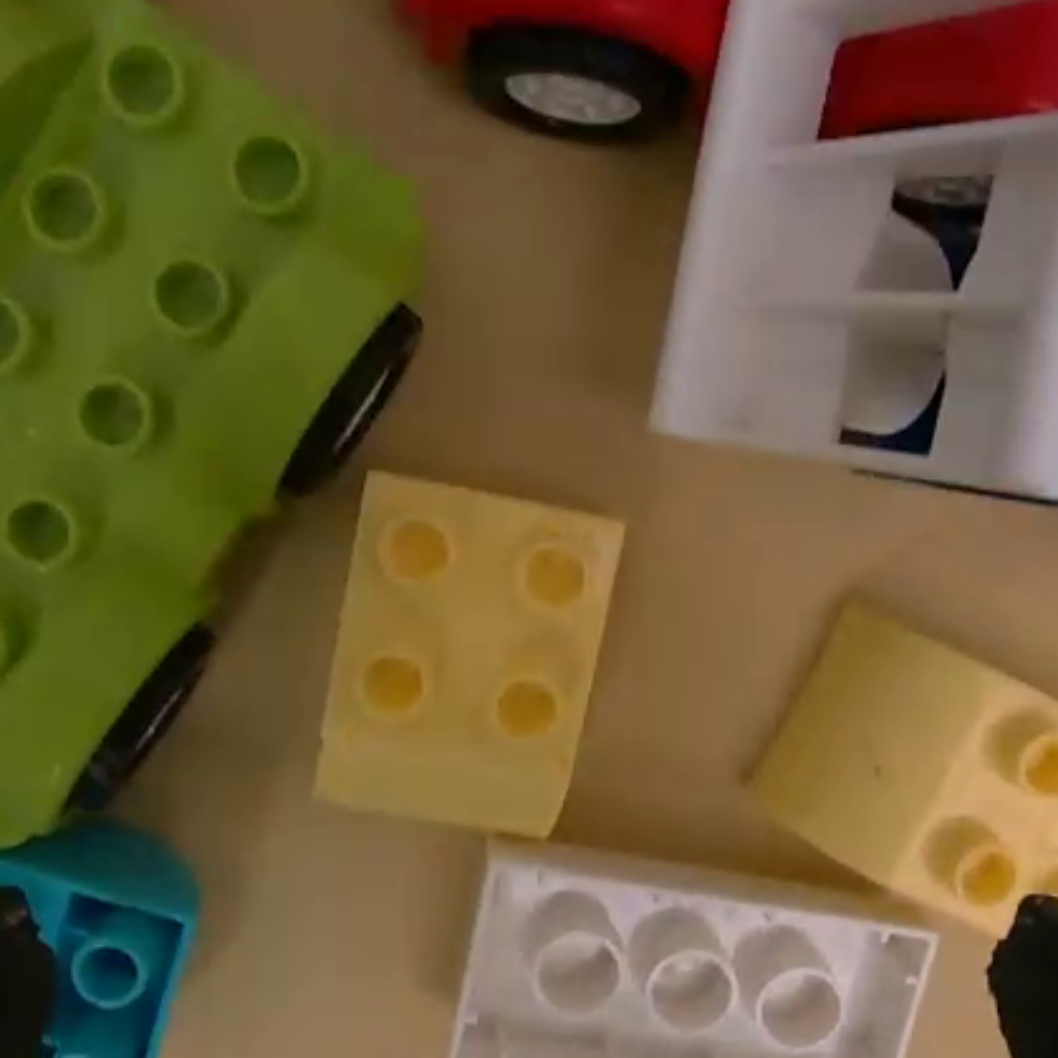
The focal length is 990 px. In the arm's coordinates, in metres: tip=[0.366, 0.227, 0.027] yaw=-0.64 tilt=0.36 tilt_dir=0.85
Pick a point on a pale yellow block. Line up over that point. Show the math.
Pale yellow block: pixel (473, 652)
Going straight down, the gripper lands at: (510, 828)
Offset right in the picture: about -0.004 m
Offset up in the picture: about 0.024 m
Picture right, in the arm's axes = (cos(yaw), sin(yaw)) = (cos(-0.64), sin(-0.64)) = (0.802, -0.597)
Picture up, in the arm's axes = (-sin(yaw), cos(yaw)) = (0.597, 0.802)
Move = offset right * picture right + offset up * picture up = -0.004 * (0.802, -0.597) + 0.024 * (0.597, 0.802) = (0.011, 0.022) m
New position = tip + move = (0.366, 0.227) + (0.011, 0.022) = (0.377, 0.249) m
Length of the move = sqrt(0.011^2 + 0.022^2) = 0.025 m
Lined up before the move (within 0.02 m)? 0.025 >= 0.02, so no
